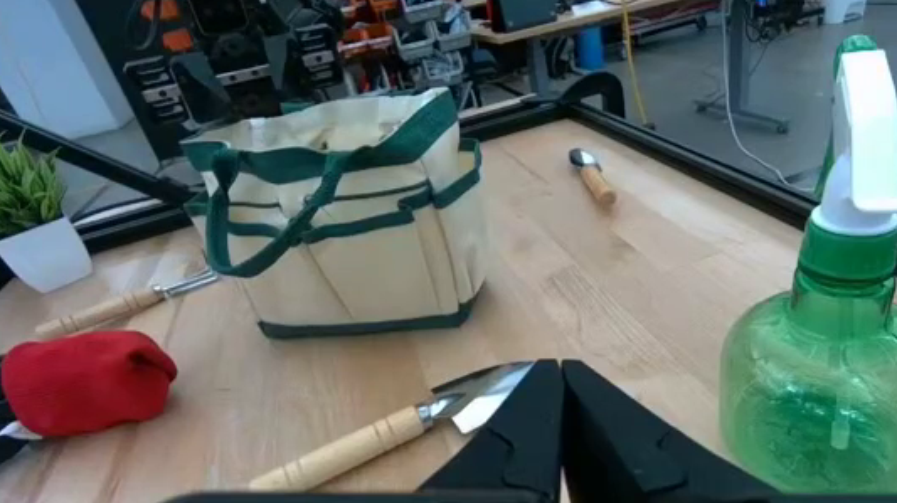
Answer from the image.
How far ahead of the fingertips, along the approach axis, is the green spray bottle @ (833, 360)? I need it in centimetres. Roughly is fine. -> 9 centimetres forward.
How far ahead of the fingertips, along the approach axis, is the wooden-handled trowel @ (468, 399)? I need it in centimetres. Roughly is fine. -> 18 centimetres forward.
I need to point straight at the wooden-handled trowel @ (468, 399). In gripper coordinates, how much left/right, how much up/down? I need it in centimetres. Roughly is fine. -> 3 centimetres to the left, 12 centimetres down.
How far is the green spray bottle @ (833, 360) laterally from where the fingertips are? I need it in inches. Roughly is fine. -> 5 inches to the right.
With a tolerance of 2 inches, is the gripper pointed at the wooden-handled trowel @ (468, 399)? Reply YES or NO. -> NO
